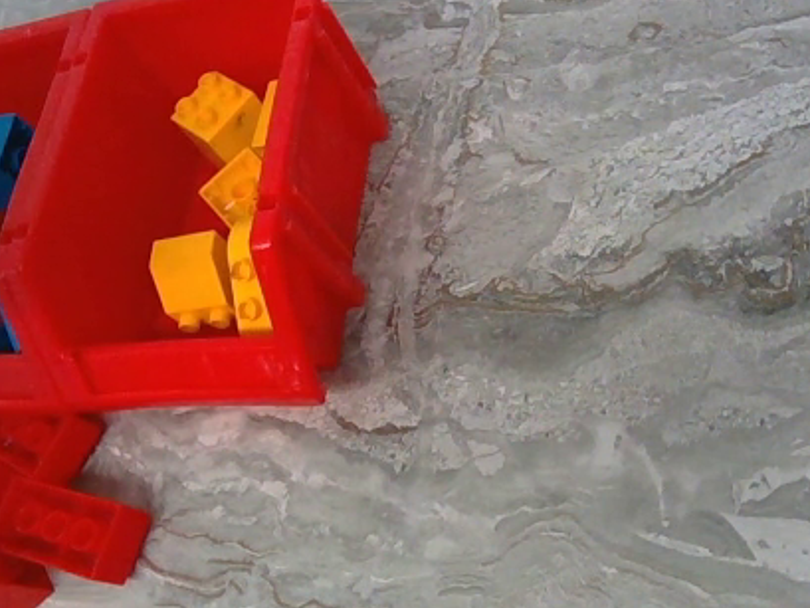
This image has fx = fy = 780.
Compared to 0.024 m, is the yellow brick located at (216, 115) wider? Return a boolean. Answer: True
